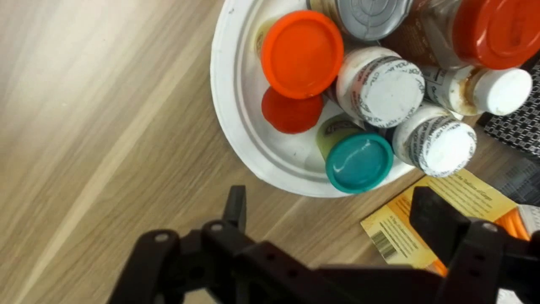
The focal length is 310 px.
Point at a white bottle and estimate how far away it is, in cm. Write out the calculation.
Pixel: (381, 82)
Edges: (340, 71), (420, 103)
Span in pixels = sqrt((420 - 340)^2 + (103 - 71)^2) = 86 px
True span ≈ 5.0 cm
Distance = focal length * true span / span in pixels = 310 * 5.0 / 86 = 18.0 cm
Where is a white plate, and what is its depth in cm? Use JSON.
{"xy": [280, 155], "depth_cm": 26.3}
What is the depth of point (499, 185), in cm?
33.9
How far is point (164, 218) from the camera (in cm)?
28.6
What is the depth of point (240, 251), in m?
0.094
